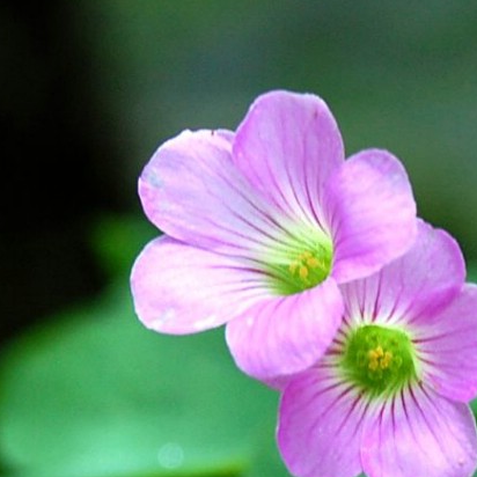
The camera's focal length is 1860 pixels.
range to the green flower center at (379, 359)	11.8 cm
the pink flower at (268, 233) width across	1.8 cm
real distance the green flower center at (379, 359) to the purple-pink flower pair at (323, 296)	0.8 cm
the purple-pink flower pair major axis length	2.8 cm
